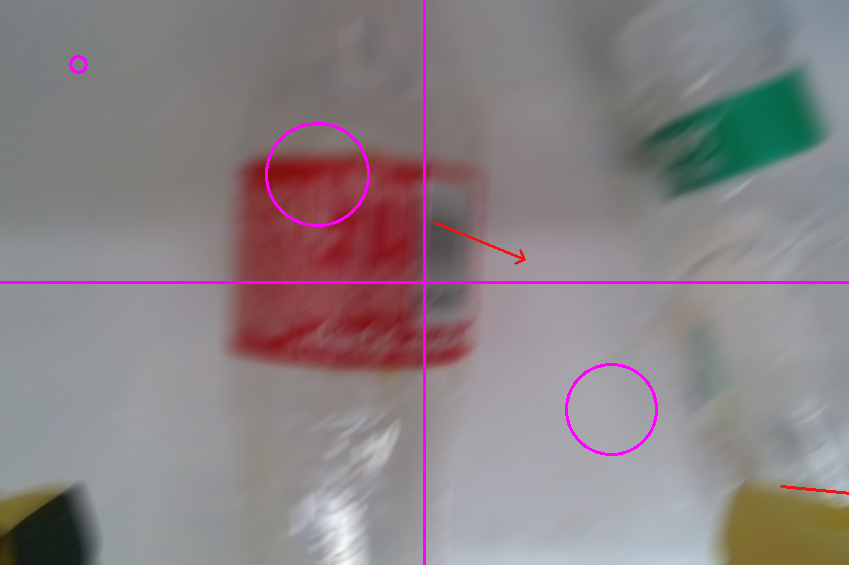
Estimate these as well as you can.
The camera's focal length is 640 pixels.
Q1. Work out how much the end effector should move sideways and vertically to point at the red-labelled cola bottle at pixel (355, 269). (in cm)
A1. left by 1.0 centimeters and up by 1.5 centimeters

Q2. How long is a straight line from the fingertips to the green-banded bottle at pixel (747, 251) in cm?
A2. 15.4 centimeters

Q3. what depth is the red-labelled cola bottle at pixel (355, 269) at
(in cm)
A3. 13.7 centimeters

